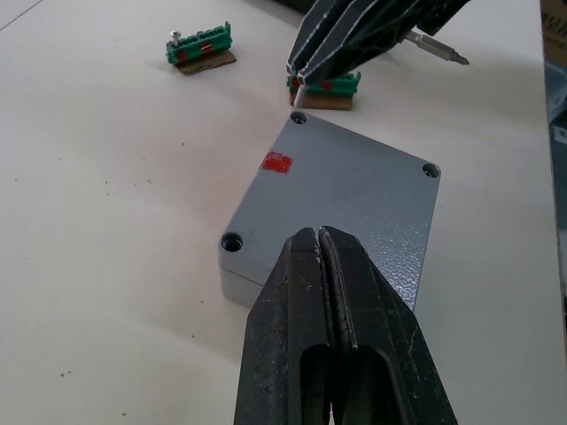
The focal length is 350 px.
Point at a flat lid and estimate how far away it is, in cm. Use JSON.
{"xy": [354, 195], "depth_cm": 14.3}
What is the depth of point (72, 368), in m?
0.144
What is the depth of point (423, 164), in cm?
15.6
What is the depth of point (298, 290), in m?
0.066
